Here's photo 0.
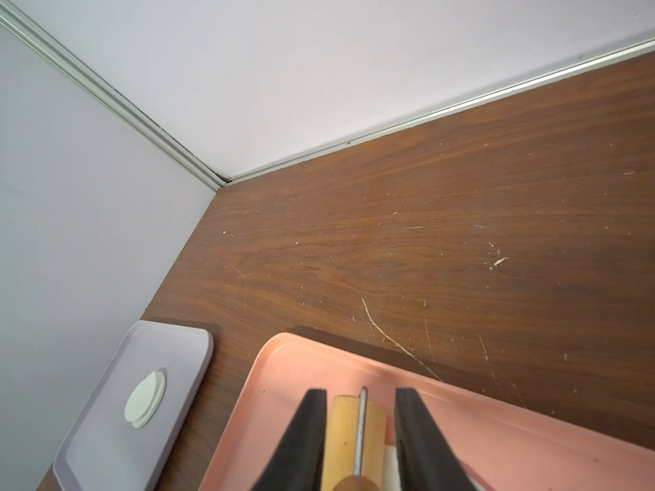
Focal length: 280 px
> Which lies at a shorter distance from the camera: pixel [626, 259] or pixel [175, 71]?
pixel [626, 259]
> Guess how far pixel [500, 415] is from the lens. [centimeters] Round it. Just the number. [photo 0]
16
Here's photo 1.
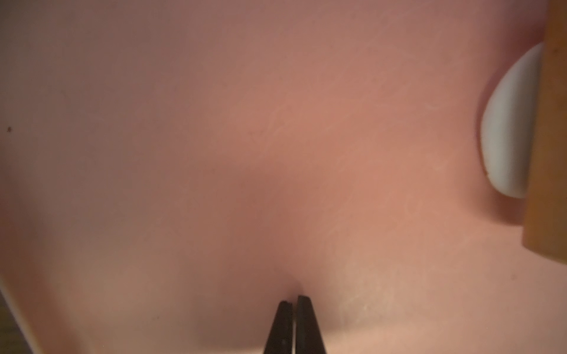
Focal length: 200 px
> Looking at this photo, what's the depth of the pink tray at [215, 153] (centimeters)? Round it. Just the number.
9
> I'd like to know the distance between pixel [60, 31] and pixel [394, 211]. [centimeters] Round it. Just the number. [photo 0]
65
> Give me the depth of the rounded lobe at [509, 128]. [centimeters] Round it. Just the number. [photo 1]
8
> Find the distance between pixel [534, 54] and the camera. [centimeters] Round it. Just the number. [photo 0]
28
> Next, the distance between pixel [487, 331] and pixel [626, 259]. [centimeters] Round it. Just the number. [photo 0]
9
